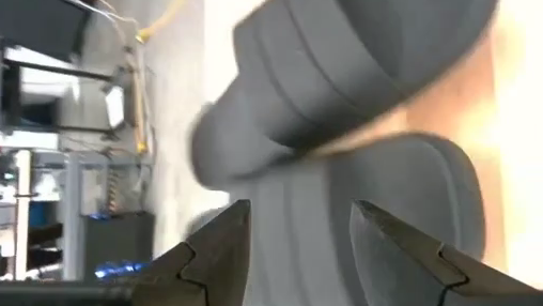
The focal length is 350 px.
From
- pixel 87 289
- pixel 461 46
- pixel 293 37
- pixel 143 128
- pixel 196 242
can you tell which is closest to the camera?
pixel 87 289

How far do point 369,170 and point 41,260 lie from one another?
3230 millimetres

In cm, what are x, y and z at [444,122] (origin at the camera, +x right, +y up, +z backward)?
(10.8, 1.9, -21.6)

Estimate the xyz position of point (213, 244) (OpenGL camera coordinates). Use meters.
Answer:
(-0.012, -0.019, -0.073)

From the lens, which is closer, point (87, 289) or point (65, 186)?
point (87, 289)

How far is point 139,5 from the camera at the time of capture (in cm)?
322.8

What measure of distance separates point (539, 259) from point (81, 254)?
2808 mm

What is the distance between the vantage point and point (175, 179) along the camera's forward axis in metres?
2.489

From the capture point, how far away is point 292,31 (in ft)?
0.572

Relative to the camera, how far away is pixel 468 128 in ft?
0.670

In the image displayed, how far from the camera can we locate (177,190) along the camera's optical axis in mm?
2450

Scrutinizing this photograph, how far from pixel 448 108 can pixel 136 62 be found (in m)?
3.324

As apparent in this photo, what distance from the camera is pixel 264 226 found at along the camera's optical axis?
0.602ft

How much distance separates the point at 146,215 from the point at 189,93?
1.039 metres

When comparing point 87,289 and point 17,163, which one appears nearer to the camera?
point 87,289

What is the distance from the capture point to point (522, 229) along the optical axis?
0.595ft

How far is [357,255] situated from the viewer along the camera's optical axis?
0.320 feet

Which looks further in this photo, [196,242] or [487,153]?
[487,153]

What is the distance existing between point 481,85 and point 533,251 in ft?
0.311

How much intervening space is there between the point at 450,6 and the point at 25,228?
9.827 feet

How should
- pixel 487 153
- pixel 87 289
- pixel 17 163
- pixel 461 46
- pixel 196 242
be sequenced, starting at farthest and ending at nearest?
pixel 17 163
pixel 487 153
pixel 461 46
pixel 196 242
pixel 87 289

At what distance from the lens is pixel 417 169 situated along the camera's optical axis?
15.0 centimetres

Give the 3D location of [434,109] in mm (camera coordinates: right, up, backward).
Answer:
(104, 28, -220)
